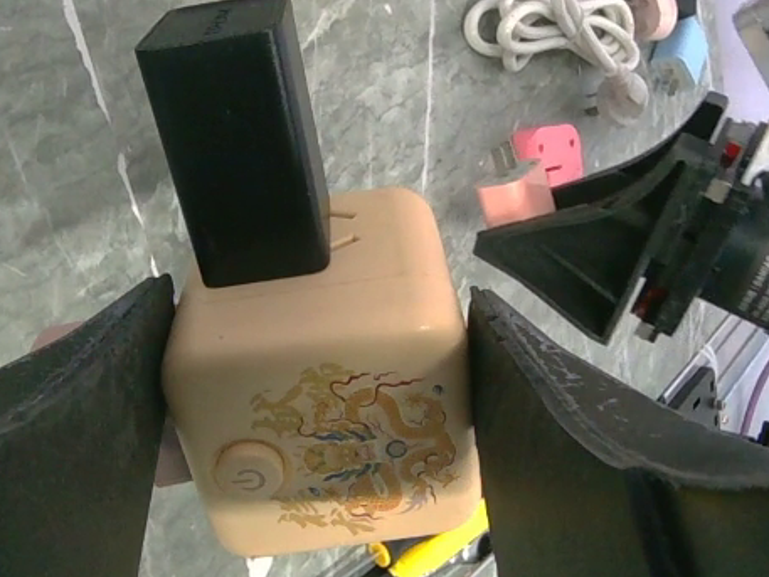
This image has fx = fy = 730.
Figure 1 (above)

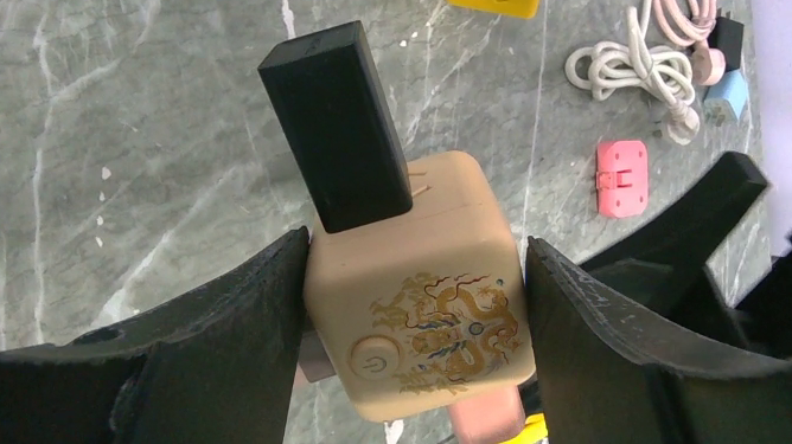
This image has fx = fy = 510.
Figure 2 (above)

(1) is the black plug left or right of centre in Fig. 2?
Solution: right
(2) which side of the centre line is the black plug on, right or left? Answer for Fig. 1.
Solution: left
